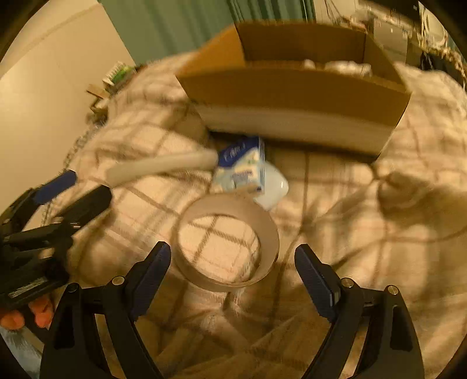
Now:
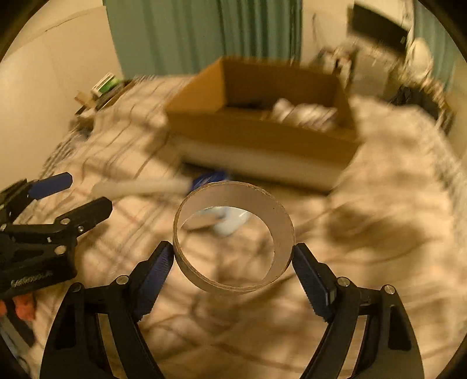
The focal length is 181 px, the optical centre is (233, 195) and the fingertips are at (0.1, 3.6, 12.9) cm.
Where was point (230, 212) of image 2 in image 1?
[269, 182]
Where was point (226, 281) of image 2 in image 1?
[260, 267]
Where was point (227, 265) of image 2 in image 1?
[265, 247]
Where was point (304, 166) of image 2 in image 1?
[349, 124]
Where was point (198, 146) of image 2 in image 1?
[222, 111]
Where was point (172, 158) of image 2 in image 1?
[193, 131]
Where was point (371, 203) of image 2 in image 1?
[423, 170]
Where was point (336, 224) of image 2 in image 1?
[388, 194]
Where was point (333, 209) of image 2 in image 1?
[381, 177]
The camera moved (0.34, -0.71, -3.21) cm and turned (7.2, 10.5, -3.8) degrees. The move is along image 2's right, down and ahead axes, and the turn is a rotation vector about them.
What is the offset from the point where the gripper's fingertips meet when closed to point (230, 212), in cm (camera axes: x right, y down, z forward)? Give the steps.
Match in image 1: (269, 182)
Lens distortion: small
Corrected for the turn = (269, 182) rotated by (-7.2, -10.5, 3.8) degrees = (235, 206)
Disparity in y = 206 - 212 = -6 px, too small to triangulate
Depth ~ 20.9 cm
Right of the camera = (x - centre x) * depth / focal length = (230 - 233) * 20.9 / 181 = -0.3 cm
Down from the camera = (y - centre y) * depth / focal length = (212 - 195) * 20.9 / 181 = 2.0 cm
Offset = (right, down, depth) - fingertips = (-0.3, 2.0, 20.9) - (0.1, 3.6, 12.9) = (-0.4, -1.6, 8.0) cm
Is that point where the fingertips would close? no
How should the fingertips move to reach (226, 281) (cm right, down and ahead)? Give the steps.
Match in image 1: (260, 267)
Lens distortion: too large to triangulate
Depth ~ 16.7 cm
Right of the camera ~ -0.7 cm
Down from the camera ~ 8.7 cm
Offset = (right, down, depth) - fingertips = (-0.7, 8.7, 16.7) - (0.1, 3.6, 12.9) = (-0.8, 5.1, 3.8) cm
Is that point where the fingertips would close? no
